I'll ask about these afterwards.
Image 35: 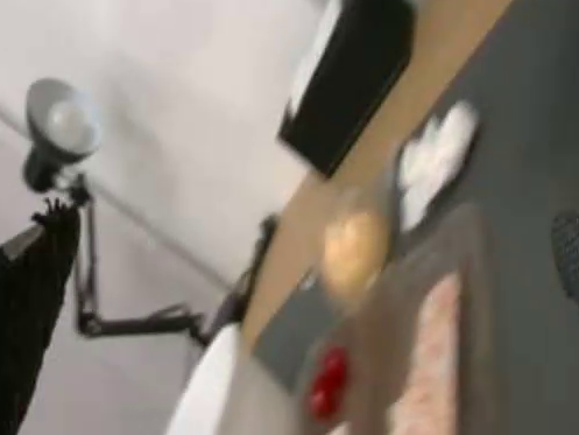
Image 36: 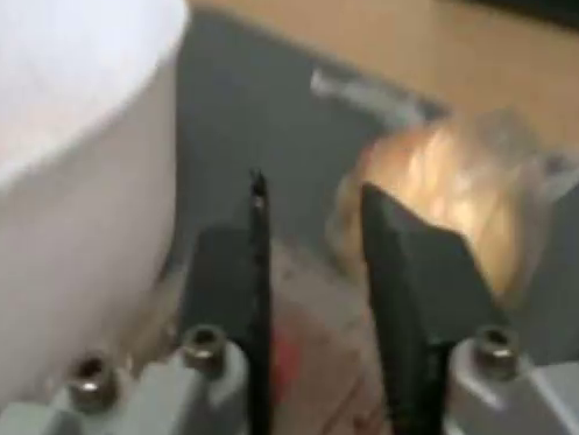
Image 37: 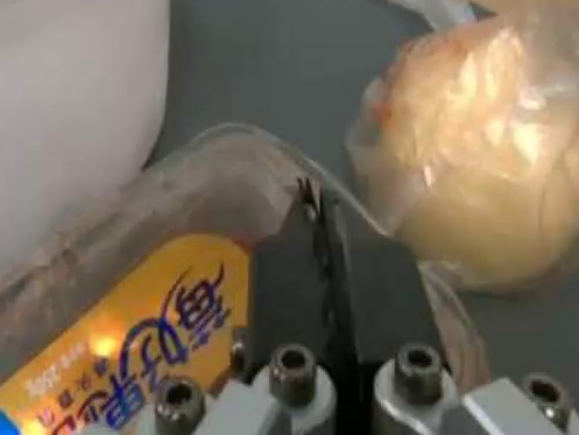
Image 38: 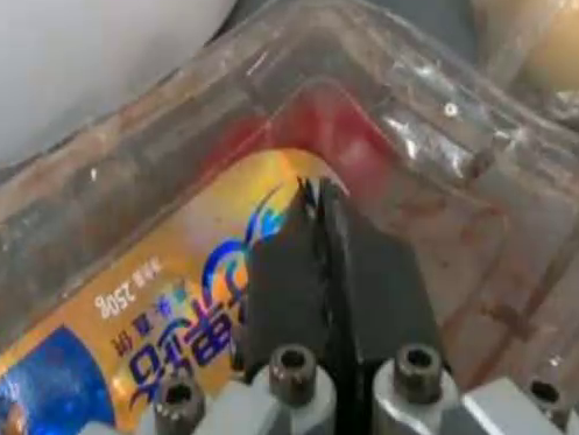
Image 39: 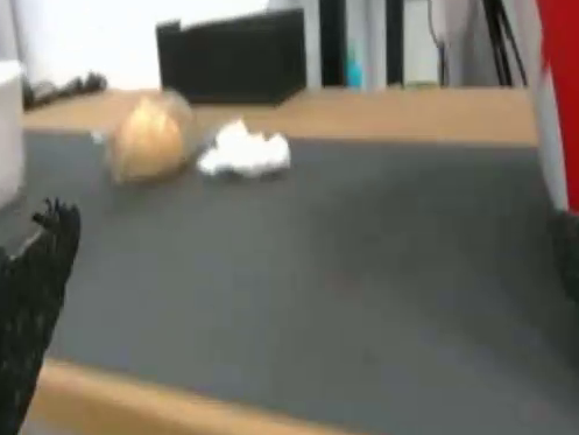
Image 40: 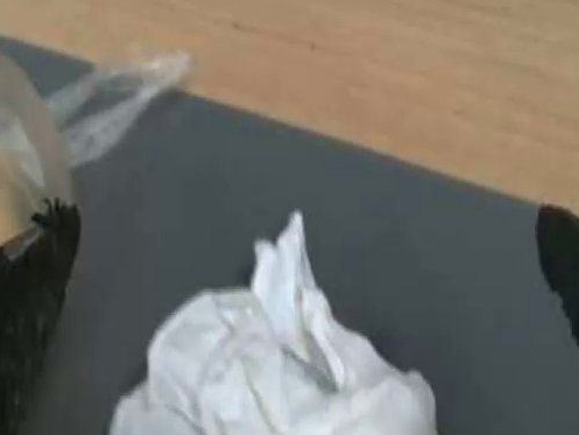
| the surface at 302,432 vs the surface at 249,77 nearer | The surface at 302,432 |
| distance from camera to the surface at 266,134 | 22.5 cm |
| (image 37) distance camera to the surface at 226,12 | 31.4 cm |
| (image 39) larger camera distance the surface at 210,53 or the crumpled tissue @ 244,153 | The surface at 210,53 |
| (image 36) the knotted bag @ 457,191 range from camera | 23.8 cm |
